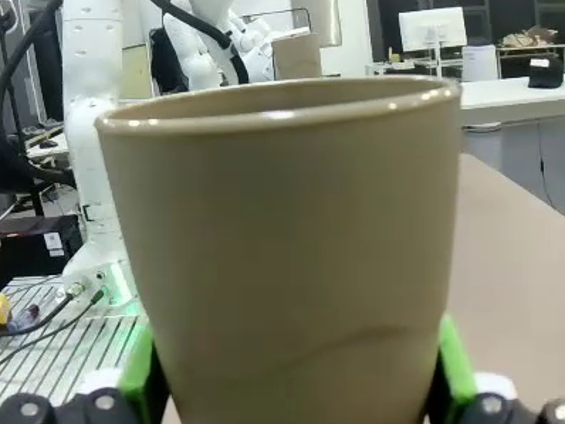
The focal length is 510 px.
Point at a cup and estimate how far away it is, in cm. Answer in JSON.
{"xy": [286, 209], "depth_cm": 7.5}
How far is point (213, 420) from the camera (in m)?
0.10
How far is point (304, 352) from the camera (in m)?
0.08
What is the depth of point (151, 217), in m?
0.08
